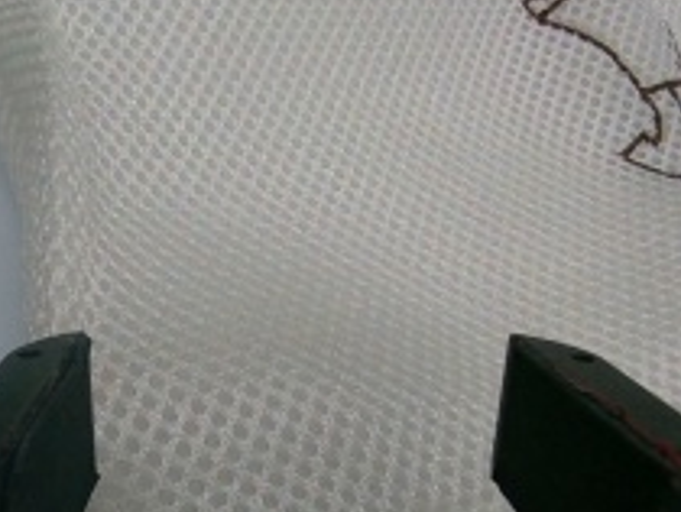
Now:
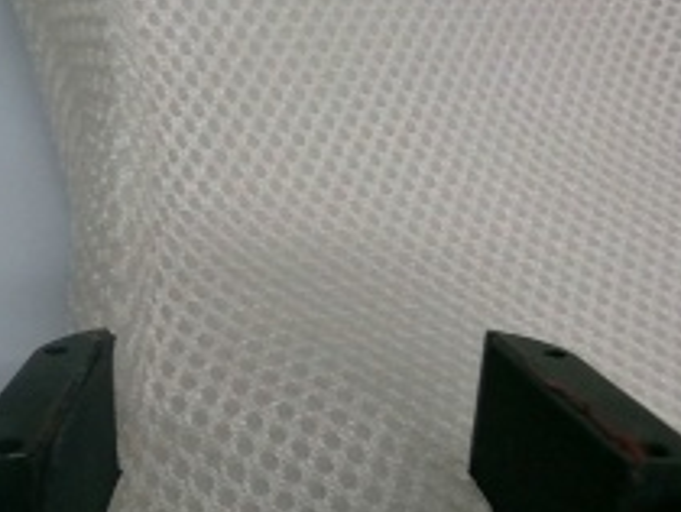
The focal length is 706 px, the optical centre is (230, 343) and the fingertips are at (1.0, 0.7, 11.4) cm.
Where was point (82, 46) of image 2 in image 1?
[23, 72]
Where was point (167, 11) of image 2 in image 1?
[96, 45]
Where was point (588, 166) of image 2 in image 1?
[472, 172]
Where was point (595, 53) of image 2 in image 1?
[473, 80]
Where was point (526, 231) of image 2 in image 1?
[421, 226]
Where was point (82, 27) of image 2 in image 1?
[22, 57]
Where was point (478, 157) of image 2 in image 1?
[376, 165]
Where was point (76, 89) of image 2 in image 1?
[19, 110]
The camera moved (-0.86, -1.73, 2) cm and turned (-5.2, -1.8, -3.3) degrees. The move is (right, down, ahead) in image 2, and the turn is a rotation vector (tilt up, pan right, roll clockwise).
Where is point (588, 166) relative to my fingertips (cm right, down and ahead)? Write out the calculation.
In image 1: (472, 172)
Lens distortion: small
With the camera's turn undone = (472, 172) rotated by (5.2, 1.8, 3.3) degrees = (515, 116)
Shift in x = 515 - 588 = -73 px
Pixels from centre = 515 - 230 = 285 px
Depth = (focal length * move right - pixels from centre * move ahead) / shift = (706 * (-0.86) - 285 * 2) / (-73) = (-607.16 - 570) / (-73) = -1177.16 / (-73) = 16.1 cm
Right of the camera = (x - centre x) * depth / focal length = (588 - 230) * 16.1 / 706 = 8.2 cm
Down from the camera = (y - centre y) * depth / focal length = (166 - 343) * 16.1 / 706 = -4.0 cm
From the fingertips = (right, down, depth) - fingertips = (8.2, -4.0, 16.1) - (1.0, 0.7, 11.4) = (7.2, -4.7, 4.7) cm
Between the fingers? no
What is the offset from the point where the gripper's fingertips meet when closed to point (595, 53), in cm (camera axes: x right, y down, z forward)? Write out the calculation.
In image 1: (473, 80)
Lens distortion: small
With the camera's turn undone = (473, 80) rotated by (5.2, 1.8, 3.3) degrees = (526, 17)
Shift in x = 526 - 595 = -69 px
Pixels from centre = 526 - 230 = 296 px
Depth = (focal length * move right - pixels from centre * move ahead) / shift = (706 * (-0.86) - 296 * 2) / (-69) = (-607.16 - 592) / (-69) = -1199.16 / (-69) = 17.4 cm
Right of the camera = (x - centre x) * depth / focal length = (595 - 230) * 17.4 / 706 = 9.0 cm
Down from the camera = (y - centre y) * depth / focal length = (53 - 343) * 17.4 / 706 = -7.1 cm
From the fingertips = (right, down, depth) - fingertips = (9.0, -7.1, 17.4) - (1.0, 0.7, 11.4) = (8.0, -7.8, 6.0) cm
Between the fingers? no
